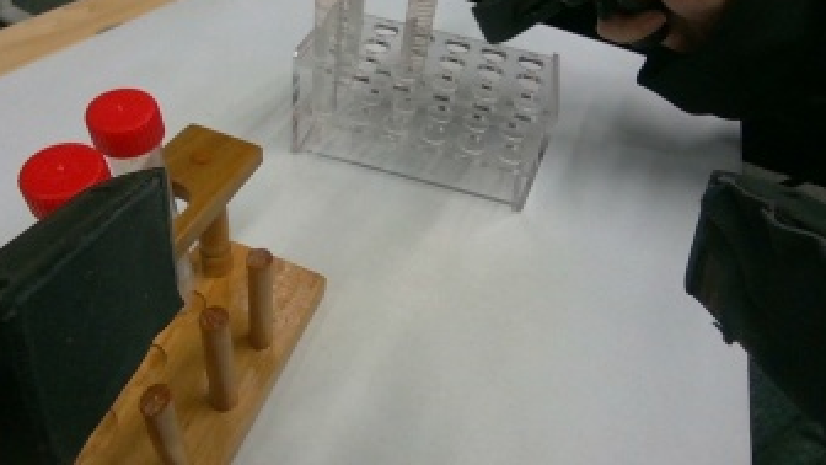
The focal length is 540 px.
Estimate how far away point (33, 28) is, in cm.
47.1
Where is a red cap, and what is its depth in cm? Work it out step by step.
Position in the image: (121, 114)
Edges: (125, 89), (125, 156)
Size in pixels = 156 - 89 = 67 px
Actual size ≈ 2.1 cm
Depth = focal length × actual size / size in pixels = 540 × 2.1 / 67 = 16.9 cm
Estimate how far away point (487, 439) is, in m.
0.229
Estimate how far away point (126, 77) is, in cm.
39.8
